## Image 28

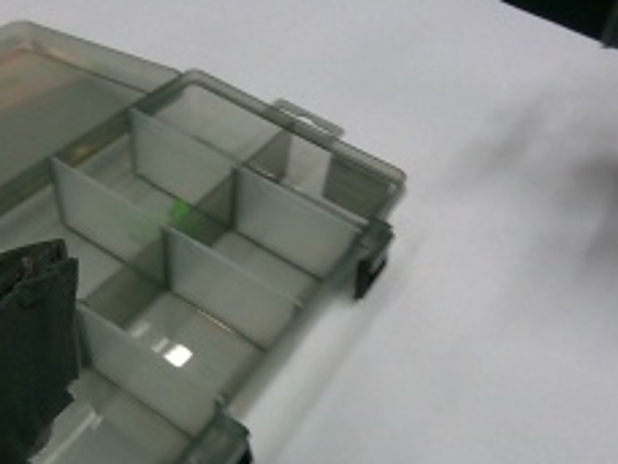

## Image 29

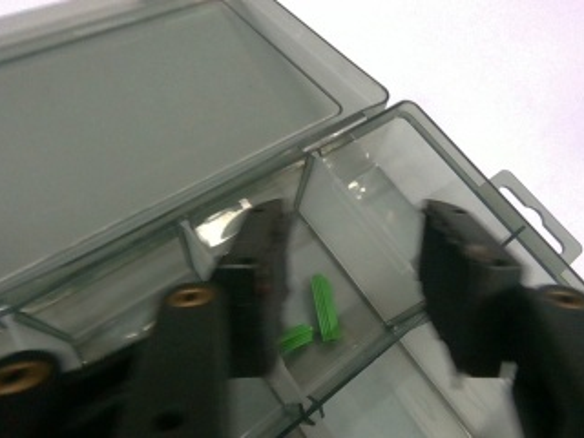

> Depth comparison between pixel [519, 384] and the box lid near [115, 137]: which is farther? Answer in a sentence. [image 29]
The box lid near [115, 137] is the farther one.
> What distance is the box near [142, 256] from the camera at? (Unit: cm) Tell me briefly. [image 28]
Looks like 23.1 cm.
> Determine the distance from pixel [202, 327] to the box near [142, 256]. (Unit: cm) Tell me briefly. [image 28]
Estimated: 4.2 cm.
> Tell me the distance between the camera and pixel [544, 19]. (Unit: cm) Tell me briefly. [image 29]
Around 25.5 cm.
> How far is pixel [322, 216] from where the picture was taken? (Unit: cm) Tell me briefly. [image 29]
Roughly 15.1 cm.
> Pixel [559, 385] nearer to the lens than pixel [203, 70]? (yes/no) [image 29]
yes
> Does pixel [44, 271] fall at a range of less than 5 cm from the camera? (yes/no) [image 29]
no
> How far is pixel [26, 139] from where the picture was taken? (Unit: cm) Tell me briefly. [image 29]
16.4 cm, roughly.
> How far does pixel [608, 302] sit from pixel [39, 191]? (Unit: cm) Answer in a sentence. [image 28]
My estimate is 28.3 cm.
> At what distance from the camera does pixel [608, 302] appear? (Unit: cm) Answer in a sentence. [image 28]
The camera is 30.3 cm from pixel [608, 302].
